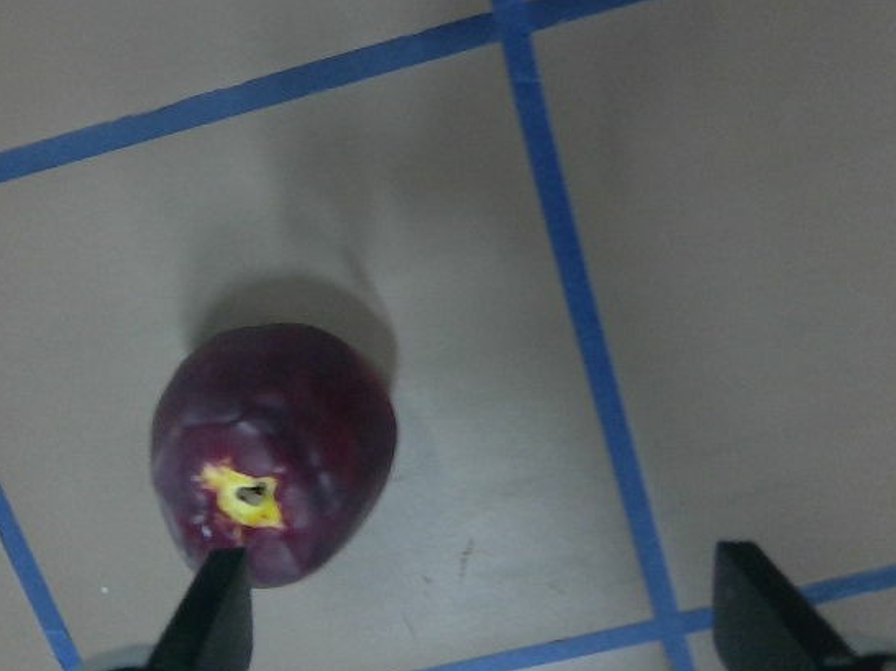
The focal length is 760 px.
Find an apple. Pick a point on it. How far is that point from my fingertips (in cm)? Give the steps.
Where the fingertips would meet: at (476, 561), depth ≈ 16.0 cm
Apple: at (273, 432), depth ≈ 20.8 cm
Ahead = object depth - fingertip depth = 20.8 - 16.0 = 4.8 cm
Right of the fingertips ≈ -5.2 cm
Down from the fingertips ≈ -1.8 cm
Distance = sqrt(ahead^2 + right^2 + down^2) = sqrt(4.8^2 + (-5.2)^2 + (-1.8)^2) = 7.3 cm
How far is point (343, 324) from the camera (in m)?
0.27
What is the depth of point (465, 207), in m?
0.26
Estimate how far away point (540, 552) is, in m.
0.29
